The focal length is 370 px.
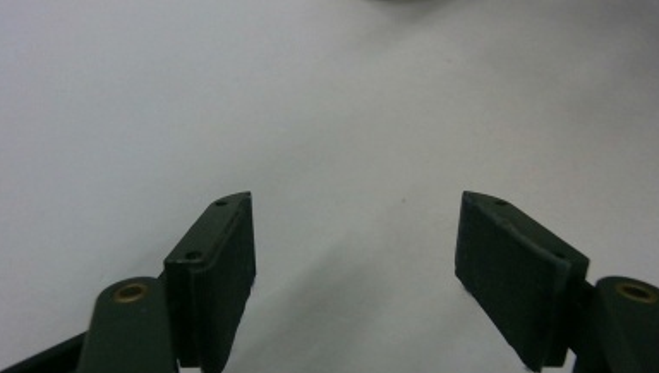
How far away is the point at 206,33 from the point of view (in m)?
0.203

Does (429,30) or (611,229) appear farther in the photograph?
(429,30)

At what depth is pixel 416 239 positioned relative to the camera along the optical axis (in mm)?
141

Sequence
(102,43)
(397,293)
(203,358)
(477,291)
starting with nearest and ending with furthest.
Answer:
1. (203,358)
2. (477,291)
3. (397,293)
4. (102,43)

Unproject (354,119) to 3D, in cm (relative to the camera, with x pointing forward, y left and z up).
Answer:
(17.2, -1.1, 3.1)

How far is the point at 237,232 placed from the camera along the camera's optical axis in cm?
8.4

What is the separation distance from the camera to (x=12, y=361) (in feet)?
0.369

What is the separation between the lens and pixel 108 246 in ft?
0.440

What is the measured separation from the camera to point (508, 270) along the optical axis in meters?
0.079

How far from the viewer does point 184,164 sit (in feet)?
0.510

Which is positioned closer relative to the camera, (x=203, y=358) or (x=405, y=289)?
(x=203, y=358)

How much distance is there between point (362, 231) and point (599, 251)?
0.295 ft

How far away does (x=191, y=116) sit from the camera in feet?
0.557

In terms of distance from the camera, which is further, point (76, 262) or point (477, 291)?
point (76, 262)

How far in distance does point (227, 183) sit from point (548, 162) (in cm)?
13.8

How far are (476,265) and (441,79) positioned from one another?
124 millimetres

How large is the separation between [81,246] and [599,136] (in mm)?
224

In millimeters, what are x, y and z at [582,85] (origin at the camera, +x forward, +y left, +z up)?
(191, -130, 52)

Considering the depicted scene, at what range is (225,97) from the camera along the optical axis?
0.177 m

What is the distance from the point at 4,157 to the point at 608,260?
24.6 cm

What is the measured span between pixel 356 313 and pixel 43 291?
10.7 cm

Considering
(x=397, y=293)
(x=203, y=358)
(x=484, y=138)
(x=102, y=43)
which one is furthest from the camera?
(x=102, y=43)

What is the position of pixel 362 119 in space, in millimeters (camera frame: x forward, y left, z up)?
(173, -15, 31)
